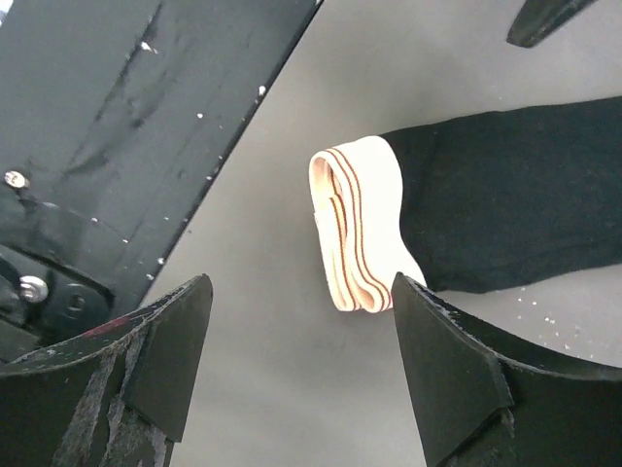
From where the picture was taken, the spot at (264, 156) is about 198 millimetres away.
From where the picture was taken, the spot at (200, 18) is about 182 millimetres away.
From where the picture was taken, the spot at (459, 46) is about 203 millimetres away.
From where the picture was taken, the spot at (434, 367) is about 102 millimetres away.
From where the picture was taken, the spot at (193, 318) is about 126 millimetres away.
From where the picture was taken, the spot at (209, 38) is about 184 millimetres away.
